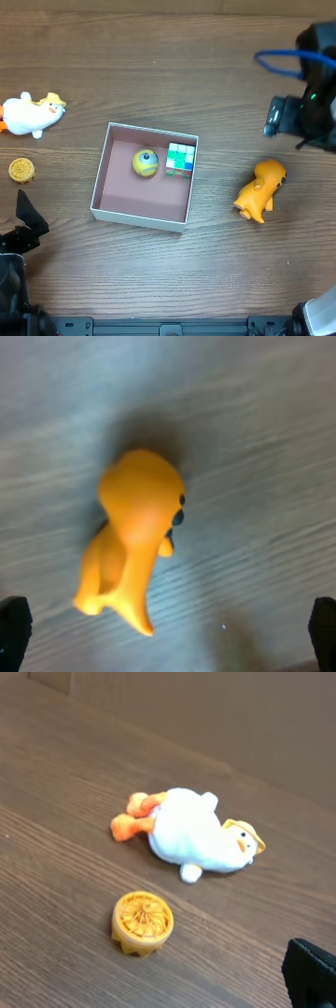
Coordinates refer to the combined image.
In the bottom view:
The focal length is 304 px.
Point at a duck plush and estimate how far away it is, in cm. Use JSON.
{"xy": [198, 840], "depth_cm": 30.8}
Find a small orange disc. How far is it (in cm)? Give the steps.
Position in the image: (142, 922)
Edge pixels: (142, 890), (142, 956)
Size in pixels = 956 - 890 = 66 px
Physical size ≈ 5.5 cm
Depth = focal length × physical size / size in pixels = 304 × 5.5 / 66 = 25.3 cm
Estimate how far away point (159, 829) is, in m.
0.31
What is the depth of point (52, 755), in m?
0.45
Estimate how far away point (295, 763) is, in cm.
54.0
